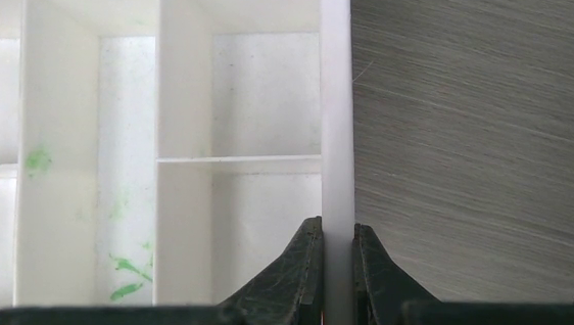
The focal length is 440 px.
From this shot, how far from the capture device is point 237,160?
0.542ft

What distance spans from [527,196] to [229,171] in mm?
303

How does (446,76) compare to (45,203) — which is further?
(446,76)

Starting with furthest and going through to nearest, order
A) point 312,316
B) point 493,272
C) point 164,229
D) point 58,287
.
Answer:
point 493,272 → point 58,287 → point 164,229 → point 312,316

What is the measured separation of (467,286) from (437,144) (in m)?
0.129

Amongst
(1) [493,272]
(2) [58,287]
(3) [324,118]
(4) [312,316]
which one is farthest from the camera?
(1) [493,272]

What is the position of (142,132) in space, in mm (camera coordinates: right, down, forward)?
(-59, -12, 195)

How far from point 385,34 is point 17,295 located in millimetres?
338

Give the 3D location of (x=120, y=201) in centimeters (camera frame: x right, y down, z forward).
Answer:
(-6.8, 1.7, 19.4)

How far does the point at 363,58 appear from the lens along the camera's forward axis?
1.312 ft

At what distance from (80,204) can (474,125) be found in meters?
0.319

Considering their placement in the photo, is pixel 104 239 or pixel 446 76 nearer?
pixel 104 239

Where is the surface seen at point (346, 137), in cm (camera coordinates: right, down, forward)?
(1.8, -0.7, 13.0)

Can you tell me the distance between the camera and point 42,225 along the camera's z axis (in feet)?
0.588

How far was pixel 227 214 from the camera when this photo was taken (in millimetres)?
181

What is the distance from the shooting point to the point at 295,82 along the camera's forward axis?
0.182 meters

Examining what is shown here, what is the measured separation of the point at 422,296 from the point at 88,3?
0.560ft

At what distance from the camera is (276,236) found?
0.177 metres

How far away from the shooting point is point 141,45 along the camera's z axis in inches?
7.86

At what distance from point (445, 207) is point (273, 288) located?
322 millimetres

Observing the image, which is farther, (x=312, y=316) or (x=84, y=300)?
(x=84, y=300)

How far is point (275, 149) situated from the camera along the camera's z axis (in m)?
0.180

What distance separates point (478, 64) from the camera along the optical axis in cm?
38.5
